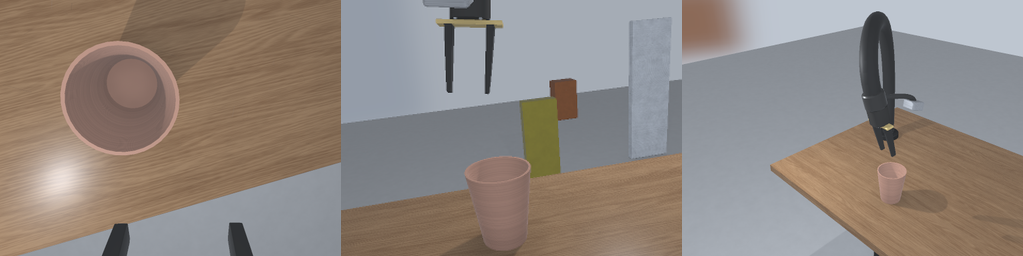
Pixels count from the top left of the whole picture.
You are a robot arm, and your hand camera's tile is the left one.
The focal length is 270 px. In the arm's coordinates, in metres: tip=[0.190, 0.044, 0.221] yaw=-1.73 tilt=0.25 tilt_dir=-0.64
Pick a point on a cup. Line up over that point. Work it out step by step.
Cup: pixel (119, 98)
Going straight down, the gripper lands at: (163, 119)
Error right in the picture: about -0.050 m
Error up in the picture: about 0.027 m
Picture right, in the arm's axes = (cos(yaw), sin(yaw)) = (cos(-1.73), sin(-1.73)) = (-0.159, -0.987)
Picture up, in the arm's axes = (-sin(yaw), cos(yaw)) = (0.987, -0.159)
Move = error right * picture right + error up * picture up = -0.050 * (-0.159, -0.987) + 0.027 * (0.987, -0.159) = (0.035, 0.045) m
New position = tip + move = (0.190, 0.044) + (0.035, 0.045) = (0.225, 0.089) m
Length of the move = sqrt(0.035^2 + 0.045^2) = 0.057 m
Already lined up (within 0.02 m)? 0.057 >= 0.02, so no
